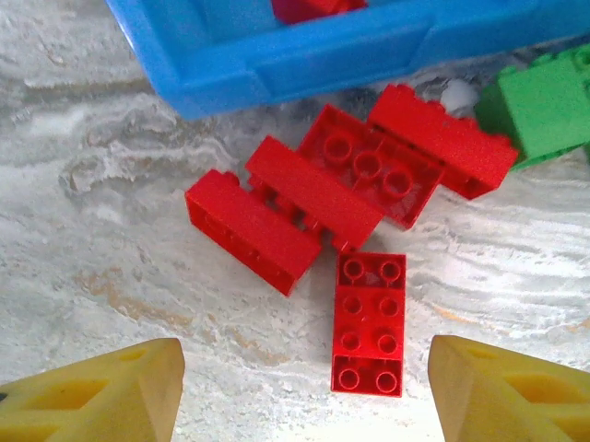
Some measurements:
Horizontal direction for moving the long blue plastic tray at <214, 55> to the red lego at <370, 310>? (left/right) Right.
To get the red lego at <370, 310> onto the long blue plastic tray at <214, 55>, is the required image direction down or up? Up.
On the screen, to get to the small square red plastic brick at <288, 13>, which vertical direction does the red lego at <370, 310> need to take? Up.
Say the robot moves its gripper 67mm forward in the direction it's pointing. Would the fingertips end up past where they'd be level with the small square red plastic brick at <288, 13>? No.
